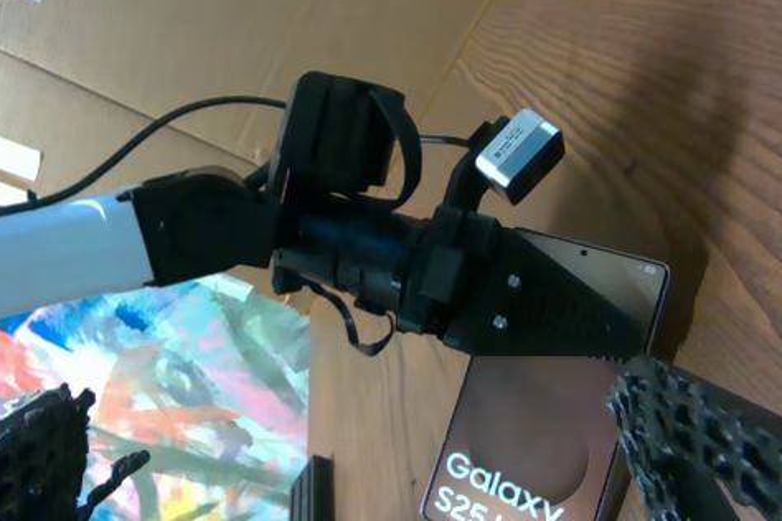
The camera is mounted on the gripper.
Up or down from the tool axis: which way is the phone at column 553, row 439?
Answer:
Down.
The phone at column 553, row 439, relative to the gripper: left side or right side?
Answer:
Right.
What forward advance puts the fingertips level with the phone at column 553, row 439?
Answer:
11.9cm.
